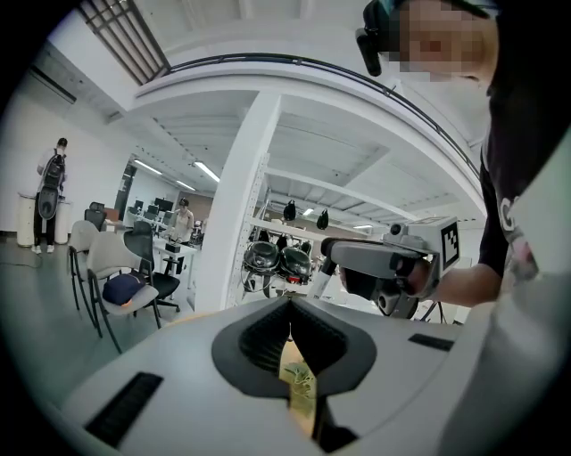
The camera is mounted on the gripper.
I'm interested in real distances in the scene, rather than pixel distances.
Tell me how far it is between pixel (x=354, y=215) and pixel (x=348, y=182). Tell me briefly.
roughly 119 cm

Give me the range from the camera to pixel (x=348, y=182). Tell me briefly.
Roughly 250 cm.

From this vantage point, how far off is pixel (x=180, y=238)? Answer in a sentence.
The depth is 223 cm.

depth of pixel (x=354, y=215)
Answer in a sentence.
It's 166 cm away.

